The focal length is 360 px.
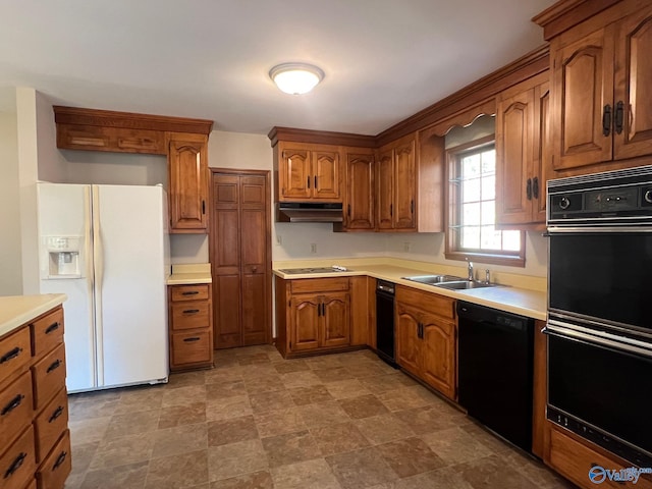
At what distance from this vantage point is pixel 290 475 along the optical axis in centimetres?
196

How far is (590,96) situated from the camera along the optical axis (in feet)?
5.55

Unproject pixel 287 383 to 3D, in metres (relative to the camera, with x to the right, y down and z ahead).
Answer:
(-0.33, 1.22, 3.15)

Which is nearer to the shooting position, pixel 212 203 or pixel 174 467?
pixel 174 467

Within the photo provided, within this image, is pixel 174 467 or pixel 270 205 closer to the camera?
pixel 174 467

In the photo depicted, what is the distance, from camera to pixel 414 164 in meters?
3.58

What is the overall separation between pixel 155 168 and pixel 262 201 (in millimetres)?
1157

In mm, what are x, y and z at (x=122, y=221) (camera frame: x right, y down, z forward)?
(-1666, -188, 2953)

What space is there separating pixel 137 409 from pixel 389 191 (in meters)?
3.08

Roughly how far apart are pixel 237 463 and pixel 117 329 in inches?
63.7

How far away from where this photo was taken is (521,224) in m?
2.35

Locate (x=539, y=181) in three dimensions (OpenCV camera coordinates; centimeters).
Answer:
(132, -39, 223)

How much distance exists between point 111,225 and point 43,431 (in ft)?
5.64

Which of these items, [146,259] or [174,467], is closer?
[174,467]

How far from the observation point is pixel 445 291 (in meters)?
2.67

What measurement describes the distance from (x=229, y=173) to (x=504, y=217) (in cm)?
286

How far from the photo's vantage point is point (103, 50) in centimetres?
217

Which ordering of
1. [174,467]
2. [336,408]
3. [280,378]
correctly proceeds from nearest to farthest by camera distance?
[174,467]
[336,408]
[280,378]

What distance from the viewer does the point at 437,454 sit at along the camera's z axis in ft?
7.00

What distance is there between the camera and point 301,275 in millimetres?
3682

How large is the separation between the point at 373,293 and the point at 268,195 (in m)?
1.65

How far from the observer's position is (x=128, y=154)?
11.9 feet

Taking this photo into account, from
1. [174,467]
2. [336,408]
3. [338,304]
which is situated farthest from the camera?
[338,304]
